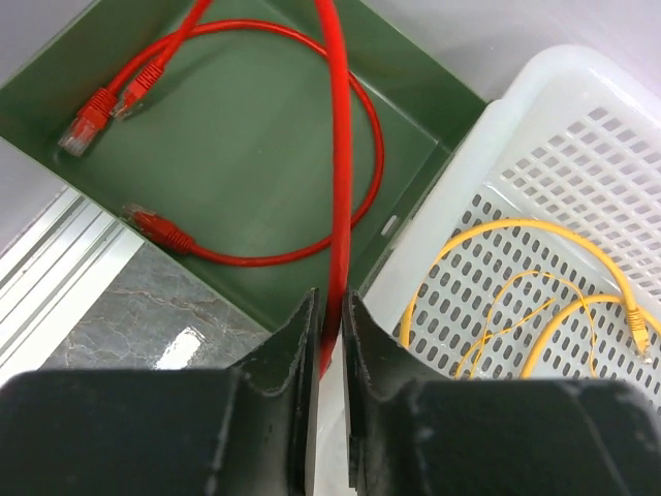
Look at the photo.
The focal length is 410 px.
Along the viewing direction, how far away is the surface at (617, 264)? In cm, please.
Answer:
29.4
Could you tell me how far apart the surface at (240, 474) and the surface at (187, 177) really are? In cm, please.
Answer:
24.7
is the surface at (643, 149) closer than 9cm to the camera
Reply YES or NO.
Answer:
NO
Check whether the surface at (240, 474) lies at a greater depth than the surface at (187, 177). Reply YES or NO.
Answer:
NO
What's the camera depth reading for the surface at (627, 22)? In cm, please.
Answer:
19.3
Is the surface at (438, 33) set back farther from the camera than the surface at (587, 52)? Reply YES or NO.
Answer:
YES
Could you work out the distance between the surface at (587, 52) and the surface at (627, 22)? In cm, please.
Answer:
1.9
